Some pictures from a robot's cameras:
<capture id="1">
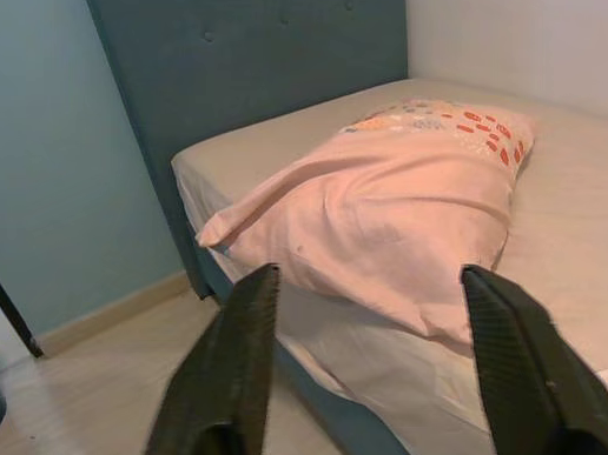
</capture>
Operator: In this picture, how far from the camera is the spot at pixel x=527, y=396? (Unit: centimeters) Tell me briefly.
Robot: Maybe 7.6 cm.
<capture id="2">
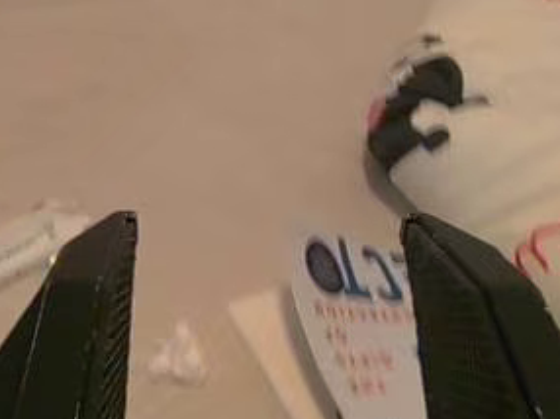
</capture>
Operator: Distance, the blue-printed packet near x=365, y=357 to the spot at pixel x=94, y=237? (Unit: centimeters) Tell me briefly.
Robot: ~36.6 cm
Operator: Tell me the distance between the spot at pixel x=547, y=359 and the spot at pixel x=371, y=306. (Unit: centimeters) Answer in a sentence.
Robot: My estimate is 40.7 cm.
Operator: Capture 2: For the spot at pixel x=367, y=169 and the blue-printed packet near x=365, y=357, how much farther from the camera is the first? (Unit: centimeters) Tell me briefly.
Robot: 17.9 cm more distance.
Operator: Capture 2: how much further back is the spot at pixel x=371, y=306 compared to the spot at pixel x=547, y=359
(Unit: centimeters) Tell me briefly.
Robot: 40.4 cm more distance.
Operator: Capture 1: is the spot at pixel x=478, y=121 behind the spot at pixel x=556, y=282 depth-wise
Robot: Yes
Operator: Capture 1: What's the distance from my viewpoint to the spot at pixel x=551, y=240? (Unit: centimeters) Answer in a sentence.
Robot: The depth is 68.2 cm.
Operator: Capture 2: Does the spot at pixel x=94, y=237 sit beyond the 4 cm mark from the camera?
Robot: Yes
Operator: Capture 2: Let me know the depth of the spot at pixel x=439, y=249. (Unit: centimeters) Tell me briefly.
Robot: Roughly 10.2 cm.
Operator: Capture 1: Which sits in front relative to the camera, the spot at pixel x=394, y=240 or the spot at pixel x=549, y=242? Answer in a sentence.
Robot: The nearer one is the spot at pixel x=394, y=240.
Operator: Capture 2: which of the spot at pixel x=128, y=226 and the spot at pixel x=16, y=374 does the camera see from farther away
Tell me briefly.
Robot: Probably the spot at pixel x=128, y=226.
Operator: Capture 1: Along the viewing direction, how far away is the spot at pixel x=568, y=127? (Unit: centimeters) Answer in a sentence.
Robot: It's roughly 99.9 cm from the lens.
